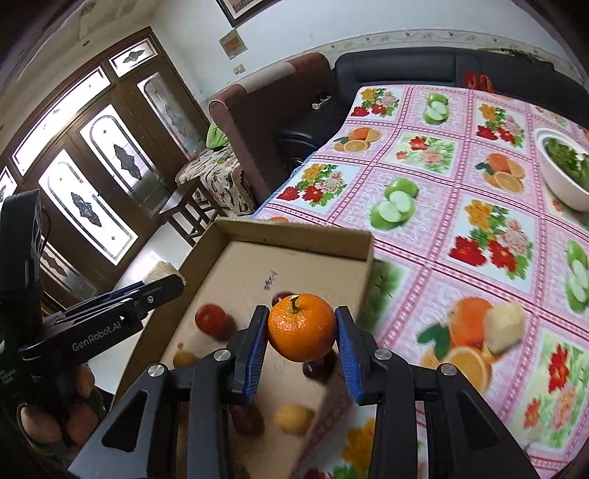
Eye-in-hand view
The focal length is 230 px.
**Question:** Please give distance of the yellowish fruit @ (x=293, y=418) from the short green stem @ (x=293, y=303).
**Answer:** approx. 0.090 m

**Question:** Could you work out the distance between the small tan fruit @ (x=184, y=356) and pixel (x=241, y=197)?
**Answer:** approx. 1.572 m

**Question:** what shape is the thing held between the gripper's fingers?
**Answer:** it's round, like a slightly flattened ball.

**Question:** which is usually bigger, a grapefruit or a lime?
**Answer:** a grapefruit

**Question:** From the camera, how far is the short green stem @ (x=293, y=303)?
**Answer:** approx. 0.108 m

**Question:** Is the small tan fruit @ (x=184, y=356) more in the foreground than the yellowish fruit @ (x=293, y=418)?
**Answer:** no

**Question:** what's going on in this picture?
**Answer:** a black robot gripper is holding an orange fruit over an open box of other fruit-like items, next to a table with a colorful printed cloth.

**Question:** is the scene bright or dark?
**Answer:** bright, mostly daylight

